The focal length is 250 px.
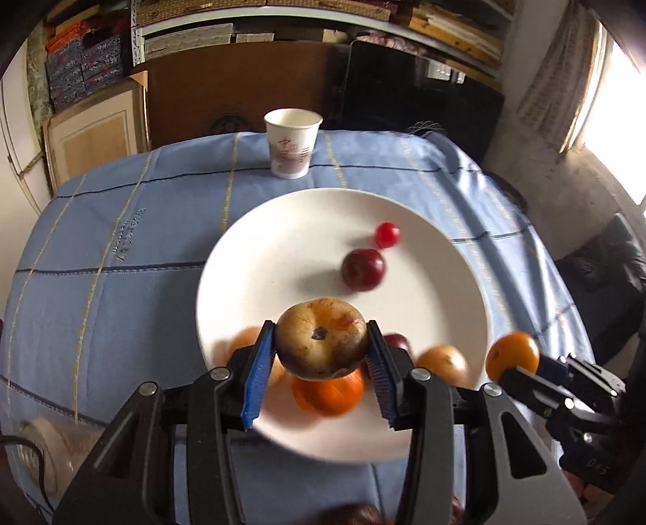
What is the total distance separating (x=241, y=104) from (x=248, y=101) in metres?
0.035

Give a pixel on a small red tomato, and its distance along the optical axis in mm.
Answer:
[386, 235], 247 mm

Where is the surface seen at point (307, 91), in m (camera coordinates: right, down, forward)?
(-0.055, -0.766, 0.891)

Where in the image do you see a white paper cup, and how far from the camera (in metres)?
(292, 142), 0.277 metres

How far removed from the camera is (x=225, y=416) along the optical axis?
62 millimetres

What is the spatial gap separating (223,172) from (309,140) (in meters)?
0.134

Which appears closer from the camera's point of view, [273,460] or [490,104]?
[273,460]

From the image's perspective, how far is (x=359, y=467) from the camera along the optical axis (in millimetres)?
140

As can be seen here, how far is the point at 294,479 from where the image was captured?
130 mm

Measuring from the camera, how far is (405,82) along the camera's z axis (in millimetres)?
837

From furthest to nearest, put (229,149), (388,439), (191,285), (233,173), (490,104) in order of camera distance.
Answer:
(490,104) > (229,149) > (233,173) > (191,285) > (388,439)

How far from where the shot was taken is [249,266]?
0.214m

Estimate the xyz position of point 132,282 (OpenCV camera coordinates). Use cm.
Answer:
(-19.2, 1.7, 20.3)

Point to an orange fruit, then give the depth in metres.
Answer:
(328, 394), 0.133 metres

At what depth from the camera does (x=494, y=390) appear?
6.1 cm

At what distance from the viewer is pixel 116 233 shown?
234 millimetres

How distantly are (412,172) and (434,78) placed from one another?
3.014 ft

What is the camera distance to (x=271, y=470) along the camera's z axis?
0.132 metres

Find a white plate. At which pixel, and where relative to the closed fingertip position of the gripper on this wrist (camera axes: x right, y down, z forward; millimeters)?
[307, 226], offset (-12, -75, 124)

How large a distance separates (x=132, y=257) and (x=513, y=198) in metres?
1.573

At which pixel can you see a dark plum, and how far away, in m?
(362, 269), 0.204 m

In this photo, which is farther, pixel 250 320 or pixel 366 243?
pixel 366 243
